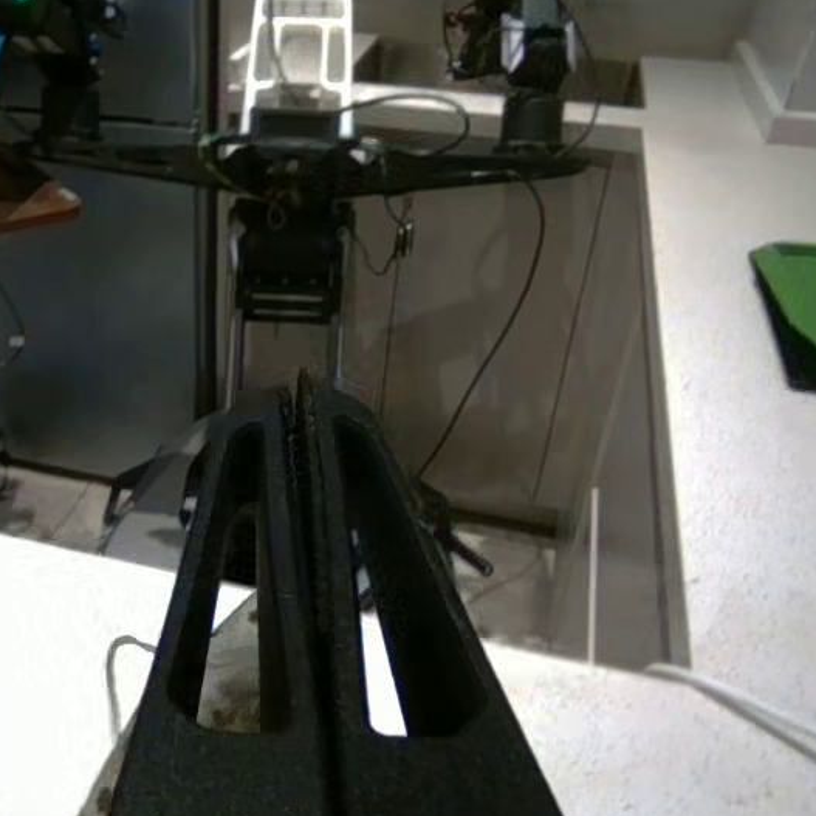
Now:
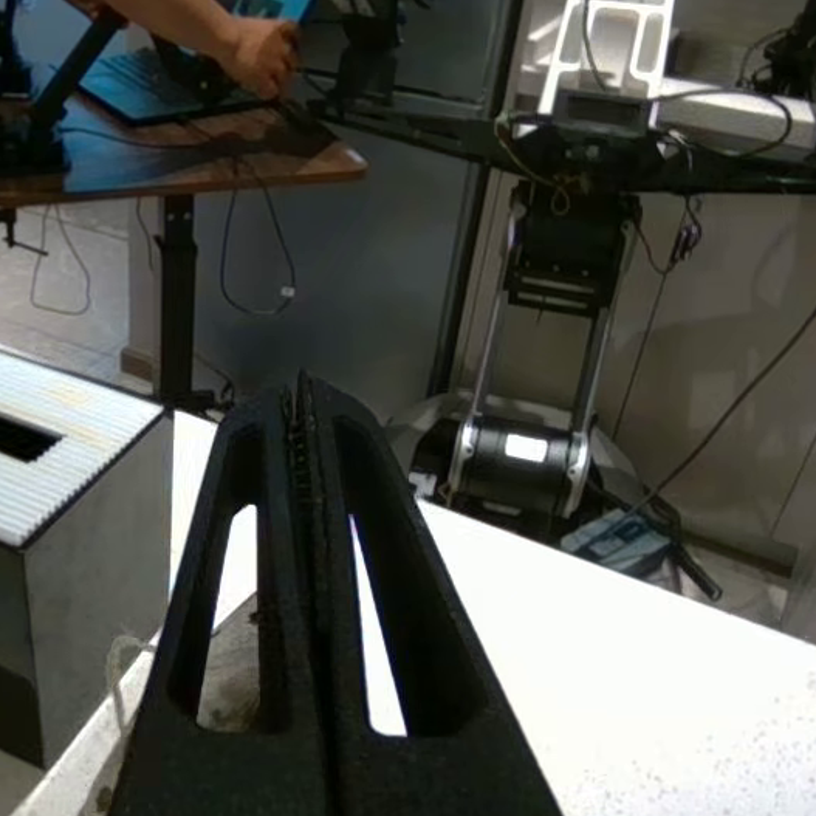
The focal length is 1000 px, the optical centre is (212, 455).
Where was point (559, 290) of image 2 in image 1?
[290, 301]
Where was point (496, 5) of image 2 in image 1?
[192, 29]
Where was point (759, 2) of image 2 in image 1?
[440, 5]
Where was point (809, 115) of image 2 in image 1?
[495, 108]
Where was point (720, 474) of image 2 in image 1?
[479, 452]
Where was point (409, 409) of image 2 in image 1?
[178, 435]
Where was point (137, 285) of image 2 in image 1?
out of view
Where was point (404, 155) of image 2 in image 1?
[126, 185]
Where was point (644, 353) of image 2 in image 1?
[390, 349]
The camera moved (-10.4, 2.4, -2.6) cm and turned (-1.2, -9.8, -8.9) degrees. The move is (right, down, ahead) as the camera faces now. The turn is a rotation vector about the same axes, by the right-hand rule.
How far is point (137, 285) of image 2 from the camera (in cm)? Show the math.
In image 1: out of view, so can't triangulate
Depth by eye ≈ 208.3 cm
